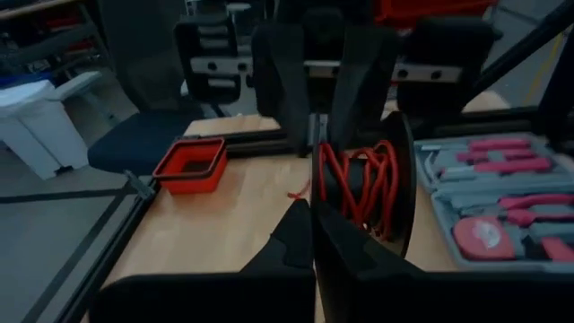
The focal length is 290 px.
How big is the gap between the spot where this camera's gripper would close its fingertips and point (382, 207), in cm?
3.1

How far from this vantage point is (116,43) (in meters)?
1.339

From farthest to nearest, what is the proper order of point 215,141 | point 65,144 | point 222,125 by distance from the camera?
point 65,144 → point 222,125 → point 215,141

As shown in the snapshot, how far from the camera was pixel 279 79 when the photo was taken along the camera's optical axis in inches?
6.14

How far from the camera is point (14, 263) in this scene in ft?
5.008

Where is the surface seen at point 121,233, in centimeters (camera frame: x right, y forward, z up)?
(-27.3, 46.9, -11.4)

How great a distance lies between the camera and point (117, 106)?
2883 mm

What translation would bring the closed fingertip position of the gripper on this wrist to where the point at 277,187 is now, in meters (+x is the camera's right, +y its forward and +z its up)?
(-0.030, 0.412, -0.024)

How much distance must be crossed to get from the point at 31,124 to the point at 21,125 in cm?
5.5

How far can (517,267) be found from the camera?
1.056ft

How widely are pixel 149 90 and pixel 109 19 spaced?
13.31 inches

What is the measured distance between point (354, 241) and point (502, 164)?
0.494 meters

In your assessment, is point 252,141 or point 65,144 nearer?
point 252,141

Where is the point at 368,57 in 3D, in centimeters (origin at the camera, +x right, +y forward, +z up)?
(4.2, 15.3, 5.6)

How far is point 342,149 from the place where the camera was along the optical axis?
0.413ft

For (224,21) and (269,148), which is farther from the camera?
(269,148)

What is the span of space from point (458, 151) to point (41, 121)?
7.923 ft

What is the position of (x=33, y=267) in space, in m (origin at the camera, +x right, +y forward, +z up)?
(-1.319, 1.485, -0.537)

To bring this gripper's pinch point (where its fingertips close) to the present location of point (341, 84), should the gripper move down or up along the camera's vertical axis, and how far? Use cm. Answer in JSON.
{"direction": "up", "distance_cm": 5.8}

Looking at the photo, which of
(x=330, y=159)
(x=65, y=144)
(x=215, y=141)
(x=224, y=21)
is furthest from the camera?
(x=65, y=144)

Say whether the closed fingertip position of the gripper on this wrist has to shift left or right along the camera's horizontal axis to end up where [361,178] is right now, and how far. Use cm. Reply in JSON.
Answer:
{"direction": "right", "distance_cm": 2.1}

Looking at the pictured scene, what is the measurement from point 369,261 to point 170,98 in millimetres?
1562

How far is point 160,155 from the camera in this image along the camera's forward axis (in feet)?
3.731

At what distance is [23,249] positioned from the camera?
1595 mm

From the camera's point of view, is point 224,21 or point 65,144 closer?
point 224,21

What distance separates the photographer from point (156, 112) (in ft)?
4.861

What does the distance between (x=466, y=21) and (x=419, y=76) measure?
0.121ft
